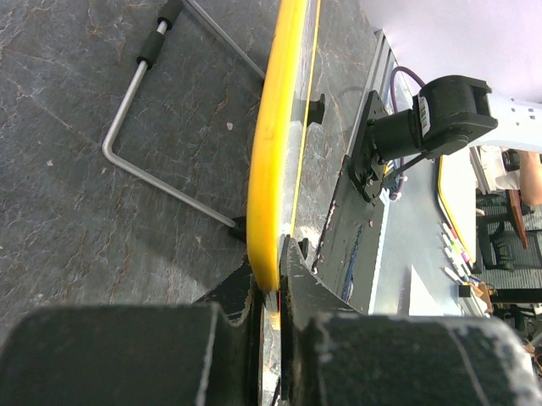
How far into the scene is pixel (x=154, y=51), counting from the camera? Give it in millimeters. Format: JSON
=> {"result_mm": 214}
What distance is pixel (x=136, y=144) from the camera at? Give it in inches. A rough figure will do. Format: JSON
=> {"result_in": 8}
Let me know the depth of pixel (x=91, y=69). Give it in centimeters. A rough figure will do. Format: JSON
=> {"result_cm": 19}
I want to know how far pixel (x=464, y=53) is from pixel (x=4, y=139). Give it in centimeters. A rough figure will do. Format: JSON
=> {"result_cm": 78}
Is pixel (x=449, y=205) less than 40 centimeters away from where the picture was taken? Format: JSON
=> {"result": false}
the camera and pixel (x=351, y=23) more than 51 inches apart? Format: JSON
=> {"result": false}
